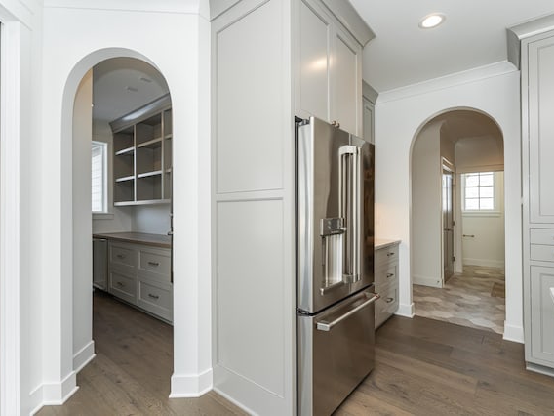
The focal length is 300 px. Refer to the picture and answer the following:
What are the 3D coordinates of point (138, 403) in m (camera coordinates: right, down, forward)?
(-0.88, 1.24, 1.87)

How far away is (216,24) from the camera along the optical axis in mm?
2041

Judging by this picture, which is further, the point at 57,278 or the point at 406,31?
the point at 406,31

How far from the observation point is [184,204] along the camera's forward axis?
2.01 meters

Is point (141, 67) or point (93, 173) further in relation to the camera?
point (93, 173)

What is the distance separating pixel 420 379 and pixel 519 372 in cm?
81

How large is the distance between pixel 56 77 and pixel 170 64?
73 cm

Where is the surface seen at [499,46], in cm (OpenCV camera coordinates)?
(193, -140, 262)

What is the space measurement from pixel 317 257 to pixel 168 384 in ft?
4.77

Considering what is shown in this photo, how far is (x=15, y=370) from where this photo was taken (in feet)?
5.39

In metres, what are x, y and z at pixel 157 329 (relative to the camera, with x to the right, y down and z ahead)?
(-1.24, 1.26, 3.05)

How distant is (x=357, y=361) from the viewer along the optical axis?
205cm

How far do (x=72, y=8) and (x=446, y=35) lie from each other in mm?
2787

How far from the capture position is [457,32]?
7.99 ft

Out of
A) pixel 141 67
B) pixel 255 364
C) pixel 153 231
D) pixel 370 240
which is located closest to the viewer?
pixel 255 364

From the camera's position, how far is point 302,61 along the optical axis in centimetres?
173

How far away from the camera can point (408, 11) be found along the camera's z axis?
216 centimetres

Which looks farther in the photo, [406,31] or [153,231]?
[153,231]

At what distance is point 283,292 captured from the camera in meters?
1.67

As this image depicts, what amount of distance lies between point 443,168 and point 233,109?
454cm

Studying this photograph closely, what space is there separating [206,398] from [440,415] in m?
1.45

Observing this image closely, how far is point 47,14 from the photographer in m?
1.90

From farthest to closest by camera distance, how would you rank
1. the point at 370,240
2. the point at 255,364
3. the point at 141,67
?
the point at 141,67, the point at 370,240, the point at 255,364
